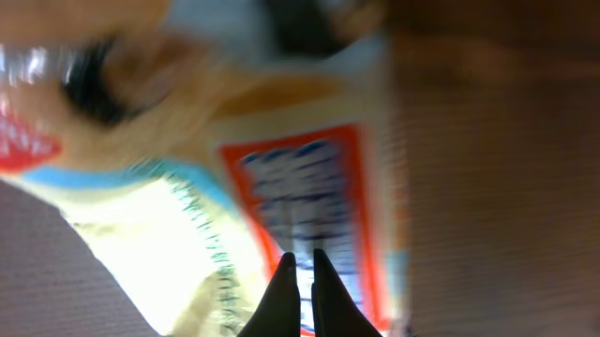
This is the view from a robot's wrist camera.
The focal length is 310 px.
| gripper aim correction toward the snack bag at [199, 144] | 39 millimeters to the left, then 29 millimeters up |
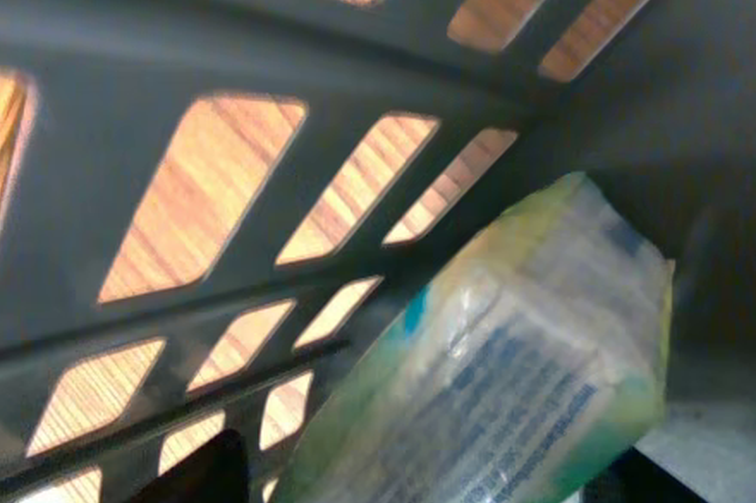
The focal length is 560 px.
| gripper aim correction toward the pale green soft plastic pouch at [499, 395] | 11 millimeters to the right, then 33 millimeters up |
